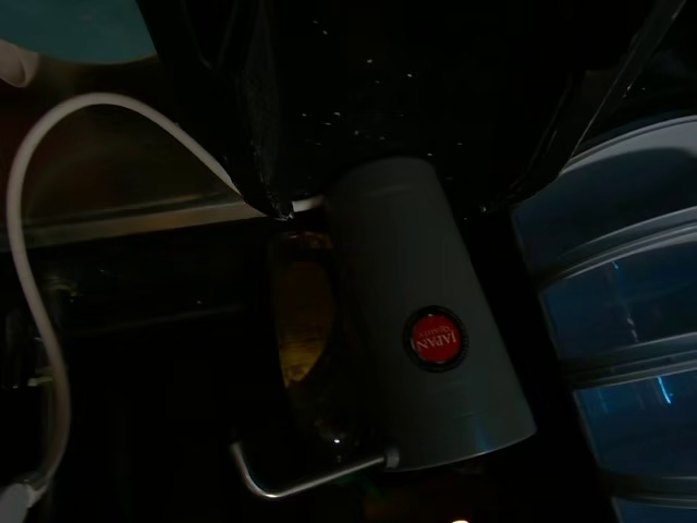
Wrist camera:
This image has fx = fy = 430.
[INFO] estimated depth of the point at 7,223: 40.5 cm.
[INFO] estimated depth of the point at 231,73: 6.6 cm.
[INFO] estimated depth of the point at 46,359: 41.2 cm.
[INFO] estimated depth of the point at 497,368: 31.4 cm.
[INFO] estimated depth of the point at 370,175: 36.0 cm.
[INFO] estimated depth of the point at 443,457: 28.9 cm.
